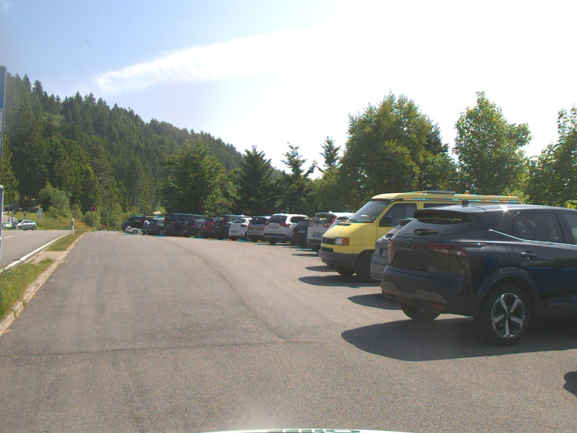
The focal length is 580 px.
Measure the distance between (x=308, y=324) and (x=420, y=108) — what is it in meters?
29.6

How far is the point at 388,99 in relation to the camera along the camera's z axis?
119 ft

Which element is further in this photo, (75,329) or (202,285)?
(202,285)

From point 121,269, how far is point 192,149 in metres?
45.1

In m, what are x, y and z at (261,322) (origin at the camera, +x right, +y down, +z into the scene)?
(-0.38, 1.38, 7.99)

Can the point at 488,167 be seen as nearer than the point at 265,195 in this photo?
Yes

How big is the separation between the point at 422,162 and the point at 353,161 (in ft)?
13.6

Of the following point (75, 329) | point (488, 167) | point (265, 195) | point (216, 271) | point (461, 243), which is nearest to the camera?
point (461, 243)

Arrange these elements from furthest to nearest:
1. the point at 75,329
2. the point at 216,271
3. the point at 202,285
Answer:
the point at 216,271
the point at 202,285
the point at 75,329

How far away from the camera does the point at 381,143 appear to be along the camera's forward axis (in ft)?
116

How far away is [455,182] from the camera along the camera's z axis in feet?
111

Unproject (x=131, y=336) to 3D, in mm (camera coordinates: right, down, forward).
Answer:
(-1936, 1411, 7145)

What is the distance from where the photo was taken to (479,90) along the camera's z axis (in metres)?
34.4

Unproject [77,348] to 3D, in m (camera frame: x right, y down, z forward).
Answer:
(-2.37, 1.41, 6.54)

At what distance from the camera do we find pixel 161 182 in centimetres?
6927

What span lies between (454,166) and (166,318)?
28920 mm

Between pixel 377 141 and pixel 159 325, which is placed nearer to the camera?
pixel 159 325

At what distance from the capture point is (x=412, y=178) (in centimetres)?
3540

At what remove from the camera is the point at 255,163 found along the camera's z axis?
53.4 meters

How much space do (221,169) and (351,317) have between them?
53.5 m

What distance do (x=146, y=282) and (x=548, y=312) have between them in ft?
27.1

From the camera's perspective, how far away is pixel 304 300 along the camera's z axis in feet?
33.1

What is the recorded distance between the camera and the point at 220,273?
14304 millimetres
